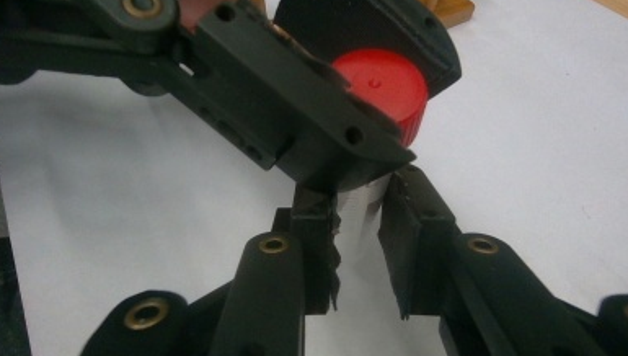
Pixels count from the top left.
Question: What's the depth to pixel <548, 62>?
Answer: Close to 282 millimeters.

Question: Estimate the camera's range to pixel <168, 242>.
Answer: Estimated at 206 millimeters.

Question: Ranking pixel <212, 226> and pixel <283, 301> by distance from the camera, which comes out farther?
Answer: Looks like pixel <212, 226>.

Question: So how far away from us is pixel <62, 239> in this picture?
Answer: Its depth is about 206 millimeters.

